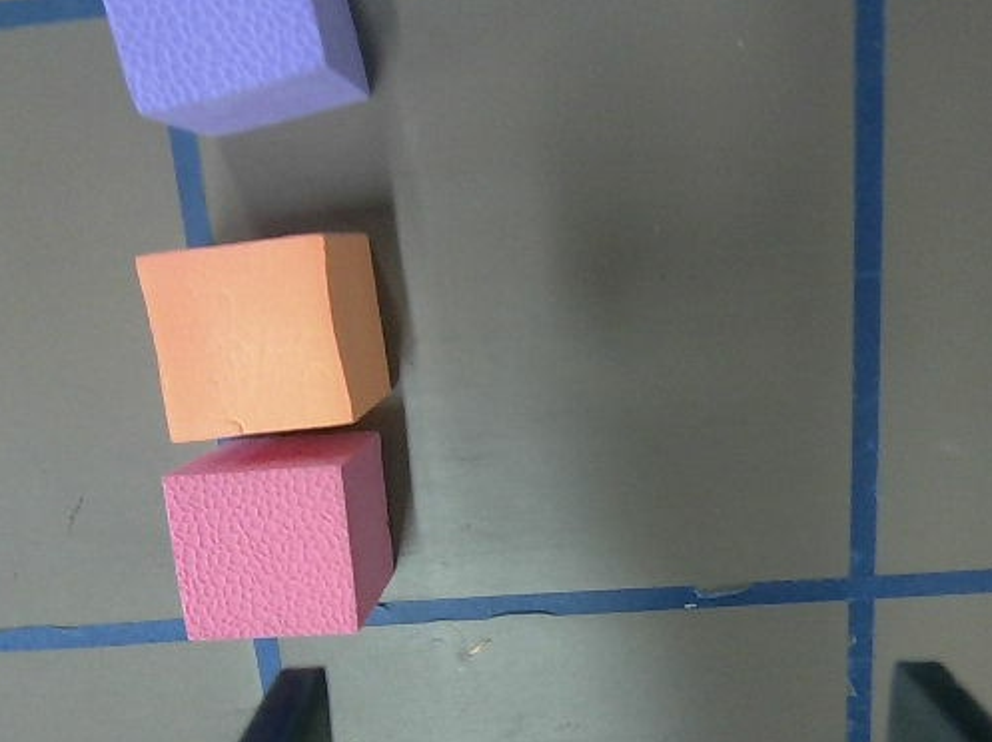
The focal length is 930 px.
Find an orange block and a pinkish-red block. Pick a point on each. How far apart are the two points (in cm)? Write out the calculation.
Orange block: pixel (266, 326), depth ≈ 29.4 cm
Pinkish-red block: pixel (278, 519), depth ≈ 31.3 cm
Difference across the image ≈ 6.2 cm
Depth difference = 31.3 - 29.4 = 1.9 cm
Straight-line distance = √(difference across the image² + depth difference²) = √(6.2² + 1.9²) = 6.5 cm
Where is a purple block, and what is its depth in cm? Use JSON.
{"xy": [220, 56], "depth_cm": 26.8}
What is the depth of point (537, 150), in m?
0.332
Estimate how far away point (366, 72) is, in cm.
33.0
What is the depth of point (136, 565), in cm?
38.2
